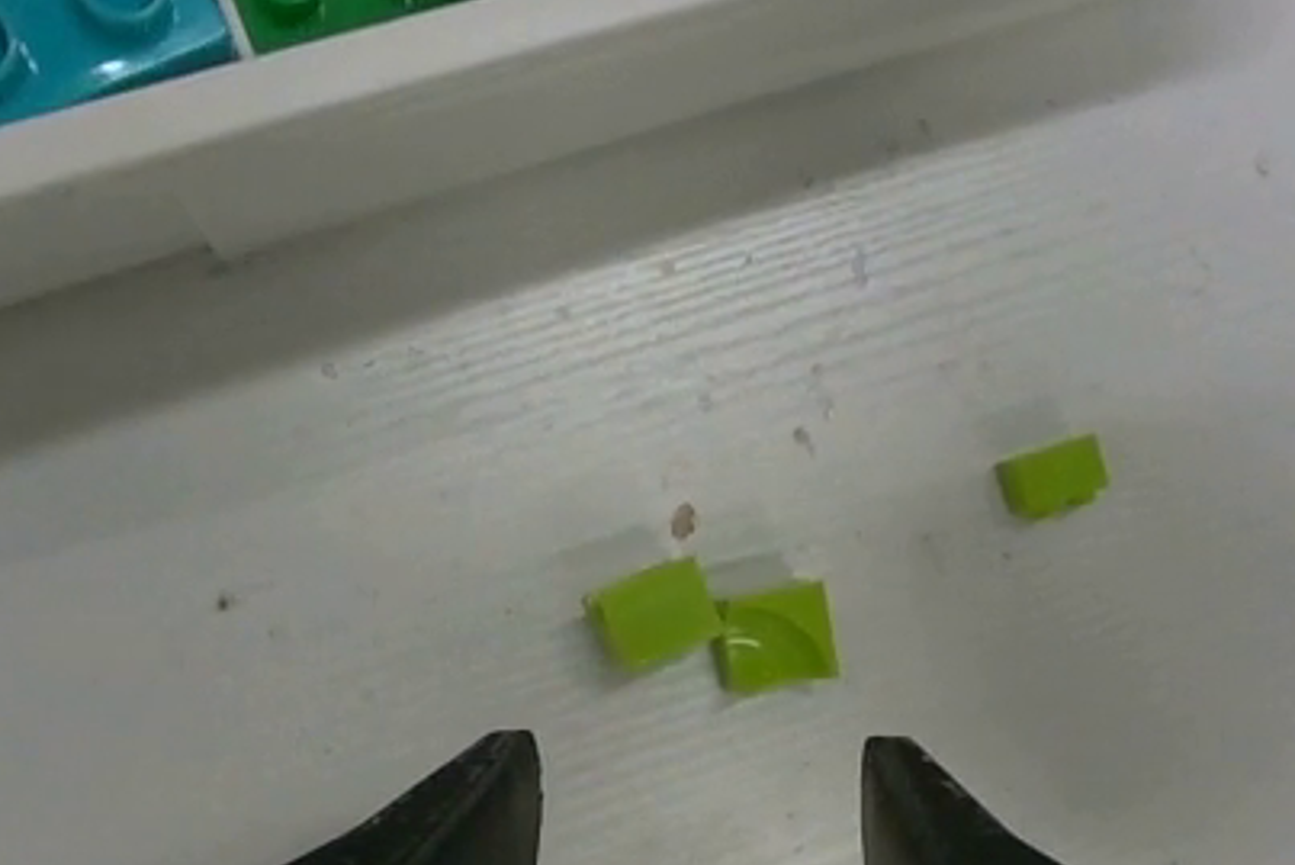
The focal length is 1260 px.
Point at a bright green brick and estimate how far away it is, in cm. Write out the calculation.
Location: (1062, 477)
Endpoints: (1002, 496), (1104, 464)
Span in the image = sqrt((1104 - 1002)^2 + (496 - 464)^2) = 107 px
Real span: about 1.8 cm
Distance from the camera = focal length * real span / span in the image = 1260 * 1.8 / 107 = 21.2 cm
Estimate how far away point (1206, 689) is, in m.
0.231
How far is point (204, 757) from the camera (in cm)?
18.4
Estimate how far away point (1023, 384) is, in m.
0.220
